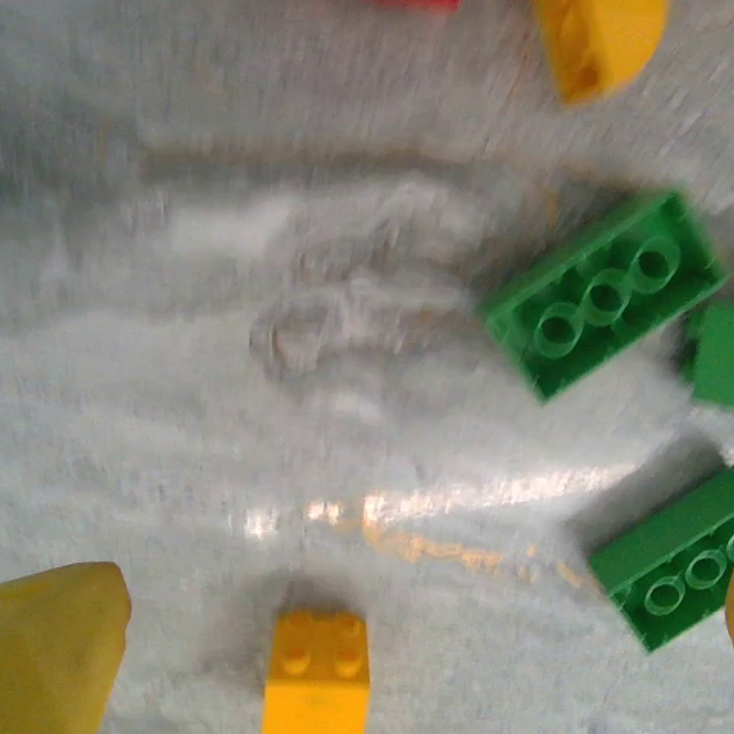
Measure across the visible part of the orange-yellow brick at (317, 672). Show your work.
Real size ~ 3.0 cm
Opposite edges: (269, 672), (367, 672)
Apparent size = 367 - 269 = 98 px
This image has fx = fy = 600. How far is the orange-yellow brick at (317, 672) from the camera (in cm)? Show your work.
Depth = focal length * real size / apparent size = 600 * 3.0 / 98 = 18.4 cm
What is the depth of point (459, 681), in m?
0.224
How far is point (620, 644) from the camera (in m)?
0.228
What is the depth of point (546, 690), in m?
0.230
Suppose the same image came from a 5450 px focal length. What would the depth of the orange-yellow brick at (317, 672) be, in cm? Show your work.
Depth = focal length * real size / apparent size = 5450 * 3.0 / 98 = 166.8 cm
